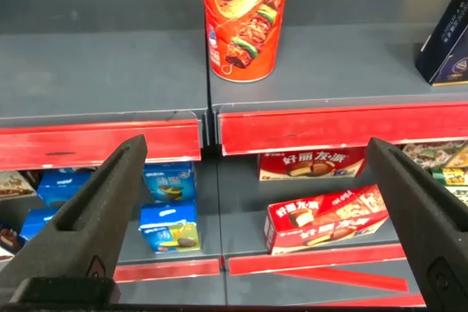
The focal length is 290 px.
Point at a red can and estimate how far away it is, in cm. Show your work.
Pixel: (241, 36)
Edge pixels: (208, 39), (279, 39)
Span in pixels = 279 − 208 = 71 px
True span ≈ 6.9 cm
Depth = focal length × true span ÷ span in pixels = 290 × 6.9 ÷ 71 = 28.2 cm
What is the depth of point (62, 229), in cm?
7.8
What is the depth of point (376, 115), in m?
0.287
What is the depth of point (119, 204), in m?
0.096
